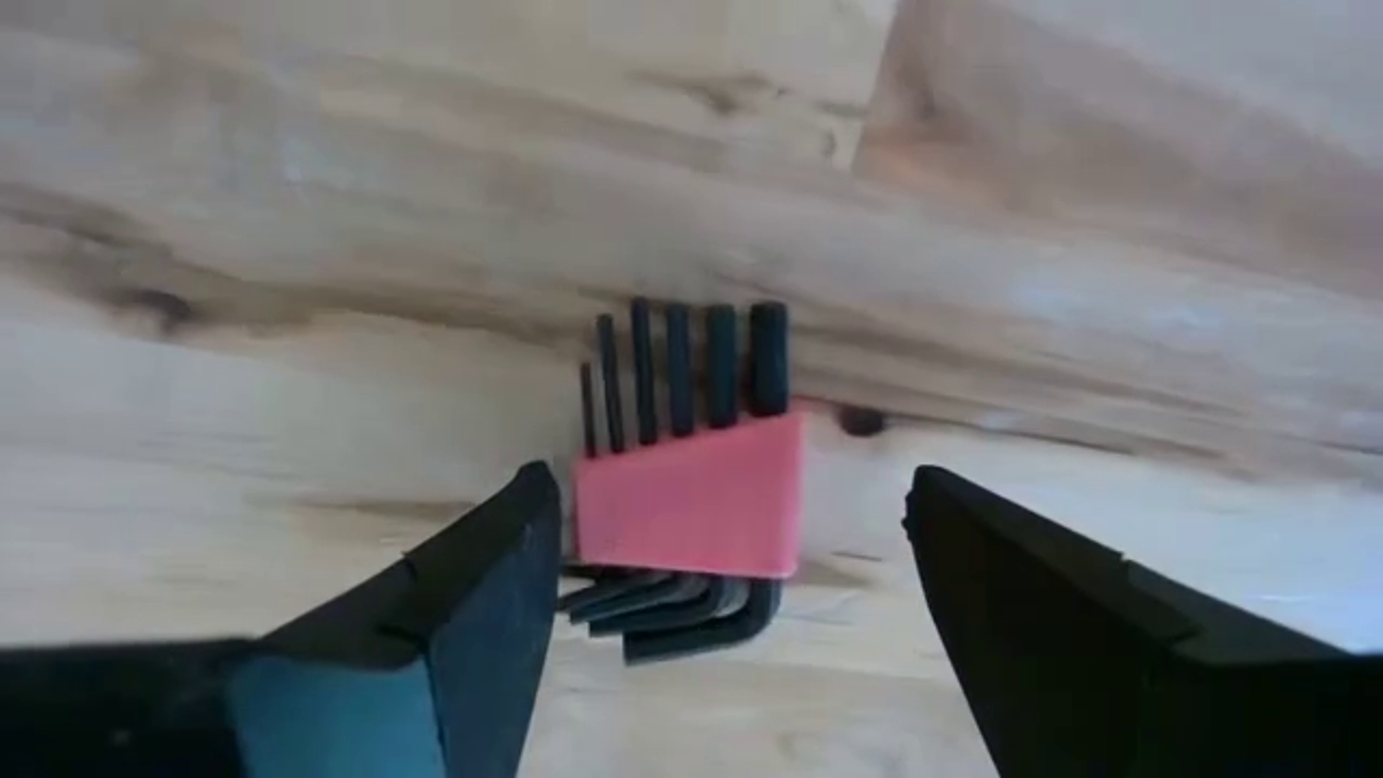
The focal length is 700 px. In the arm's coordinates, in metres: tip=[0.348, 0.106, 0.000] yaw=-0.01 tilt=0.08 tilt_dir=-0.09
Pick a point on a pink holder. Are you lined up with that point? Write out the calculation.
Pink holder: at (688, 504)
Spot straight below the gripper: (758, 509)
Offset right in the picture ~ -0.011 m
Offset up in the picture ~ 0.000 m
Picture right, in the arm's axes = (cos(yaw), sin(yaw)) = (cos(-0.01), sin(-0.01)) = (1.000, -0.010)
Picture up, in the arm's axes = (-sin(yaw), cos(yaw)) = (0.010, 1.000)
Move = offset right * picture right + offset up * picture up = -0.011 * (1.000, -0.010) + 0.000 * (0.010, 1.000) = (-0.011, 0.000) m
Target = tip + move = (0.348, 0.106) + (-0.011, 0.000) = (0.337, 0.106) m
Length of the move = sqrt((-0.011)**2 + 0.000**2) = 0.011 m
Lined up (within 0.02 m)? 0.011 < 0.02, so yes
